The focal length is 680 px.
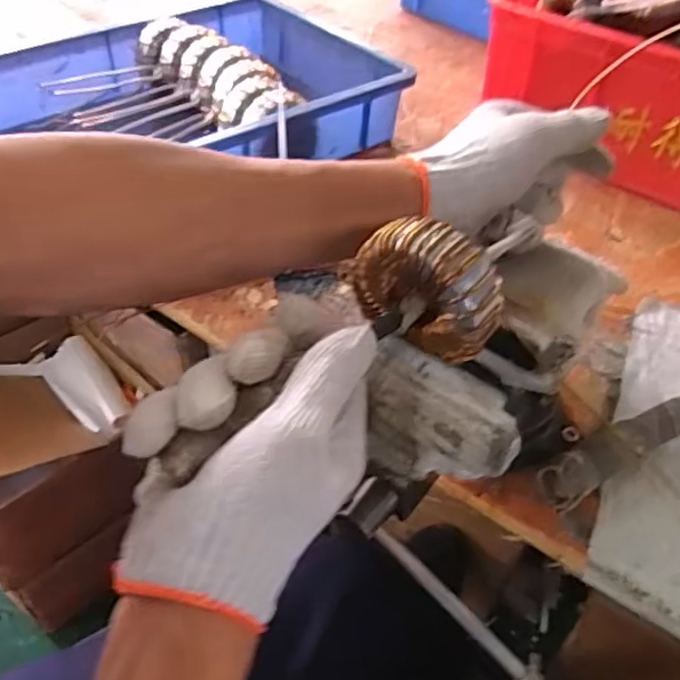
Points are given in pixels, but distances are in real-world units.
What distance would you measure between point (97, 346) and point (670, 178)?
87.2 cm

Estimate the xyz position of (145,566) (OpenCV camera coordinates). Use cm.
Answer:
(-7.8, 9.0, 26.9)

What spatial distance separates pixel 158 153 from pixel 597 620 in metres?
0.816

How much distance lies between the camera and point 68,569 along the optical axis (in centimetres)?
105.0

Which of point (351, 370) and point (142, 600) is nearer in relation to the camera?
point (142, 600)

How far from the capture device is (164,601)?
25.8 cm

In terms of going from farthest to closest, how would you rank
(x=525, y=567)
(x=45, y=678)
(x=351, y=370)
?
(x=525, y=567) → (x=45, y=678) → (x=351, y=370)

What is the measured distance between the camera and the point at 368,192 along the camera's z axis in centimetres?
37.0

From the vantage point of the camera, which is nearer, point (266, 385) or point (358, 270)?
point (266, 385)

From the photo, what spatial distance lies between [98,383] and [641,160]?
0.853 metres

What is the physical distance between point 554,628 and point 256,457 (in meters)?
1.047

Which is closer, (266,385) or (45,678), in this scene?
(266,385)

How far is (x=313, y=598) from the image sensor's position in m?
0.511

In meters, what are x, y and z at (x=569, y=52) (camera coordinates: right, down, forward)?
(0.221, -0.277, 0.657)

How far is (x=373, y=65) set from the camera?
749 millimetres

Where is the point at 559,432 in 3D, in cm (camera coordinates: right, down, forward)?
(14.9, 6.3, 46.2)

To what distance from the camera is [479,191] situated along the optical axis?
38.2cm

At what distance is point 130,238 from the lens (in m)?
0.321

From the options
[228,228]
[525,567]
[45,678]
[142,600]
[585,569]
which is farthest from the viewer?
[525,567]

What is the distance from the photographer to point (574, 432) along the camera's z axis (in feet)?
1.500

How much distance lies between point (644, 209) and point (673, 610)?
41.6 centimetres

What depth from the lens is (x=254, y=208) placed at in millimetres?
348

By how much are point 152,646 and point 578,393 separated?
1.182ft
